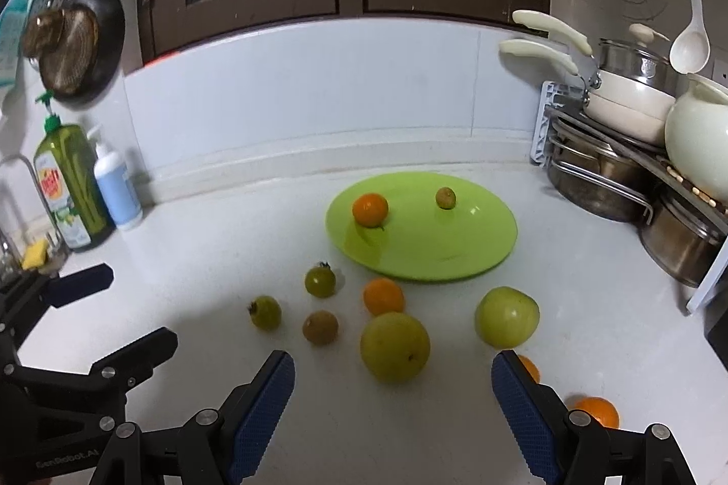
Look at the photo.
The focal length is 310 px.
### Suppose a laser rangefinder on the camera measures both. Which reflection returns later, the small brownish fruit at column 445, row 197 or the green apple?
the small brownish fruit

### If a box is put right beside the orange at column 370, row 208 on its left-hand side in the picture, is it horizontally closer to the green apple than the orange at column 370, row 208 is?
no

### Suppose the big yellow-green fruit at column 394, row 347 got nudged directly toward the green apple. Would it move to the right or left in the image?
right

